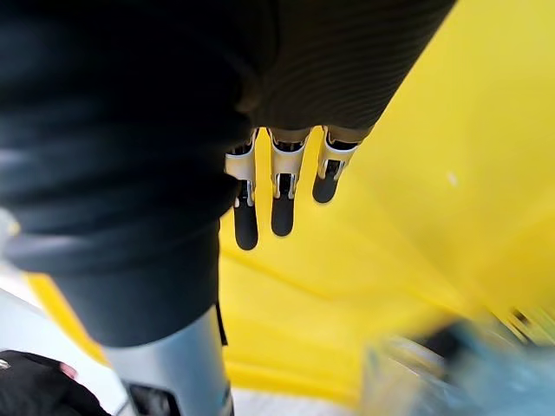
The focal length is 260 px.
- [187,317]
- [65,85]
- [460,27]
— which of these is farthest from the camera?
[460,27]

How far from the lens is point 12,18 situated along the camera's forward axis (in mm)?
34

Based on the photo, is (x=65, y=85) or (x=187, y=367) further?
(x=187, y=367)

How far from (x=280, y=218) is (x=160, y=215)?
120mm

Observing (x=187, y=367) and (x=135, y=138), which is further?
(x=187, y=367)

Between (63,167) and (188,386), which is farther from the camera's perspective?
(188,386)

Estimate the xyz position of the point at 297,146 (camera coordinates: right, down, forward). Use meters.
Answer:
(0.013, -0.034, 0.120)

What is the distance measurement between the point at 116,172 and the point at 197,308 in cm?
3.5

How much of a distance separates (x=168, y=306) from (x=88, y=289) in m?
0.016

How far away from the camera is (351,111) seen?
0.253 feet

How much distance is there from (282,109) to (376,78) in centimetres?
2.5

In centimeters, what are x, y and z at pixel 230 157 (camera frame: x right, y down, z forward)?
(-1.8, -2.9, 12.2)

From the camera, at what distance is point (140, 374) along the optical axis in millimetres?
62

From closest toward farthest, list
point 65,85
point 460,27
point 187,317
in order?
1. point 65,85
2. point 187,317
3. point 460,27

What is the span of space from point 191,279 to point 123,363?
0.087 ft

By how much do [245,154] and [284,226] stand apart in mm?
60

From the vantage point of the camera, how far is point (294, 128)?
84 mm

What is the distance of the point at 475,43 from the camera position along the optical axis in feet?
0.698

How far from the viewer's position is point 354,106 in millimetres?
75

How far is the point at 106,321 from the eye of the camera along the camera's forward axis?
0.057 metres

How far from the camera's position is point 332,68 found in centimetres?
6.0

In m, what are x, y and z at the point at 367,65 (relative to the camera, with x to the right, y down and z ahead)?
(0.023, -0.036, 0.060)

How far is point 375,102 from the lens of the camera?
0.075 m
